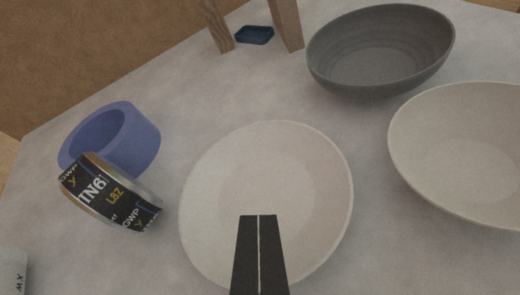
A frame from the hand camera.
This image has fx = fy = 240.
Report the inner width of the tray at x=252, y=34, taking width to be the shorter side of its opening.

About 29 millimetres

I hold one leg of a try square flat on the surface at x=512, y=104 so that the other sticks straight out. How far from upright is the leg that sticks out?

About 56°

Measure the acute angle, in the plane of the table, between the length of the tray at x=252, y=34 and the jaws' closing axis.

About 38°

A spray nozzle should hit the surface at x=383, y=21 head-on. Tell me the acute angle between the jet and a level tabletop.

About 23°

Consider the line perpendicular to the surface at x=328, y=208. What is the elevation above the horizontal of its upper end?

About 61°

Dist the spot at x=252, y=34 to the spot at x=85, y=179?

About 325 millimetres

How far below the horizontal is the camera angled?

About 50°

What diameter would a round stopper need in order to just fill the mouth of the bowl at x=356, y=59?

About 126 millimetres

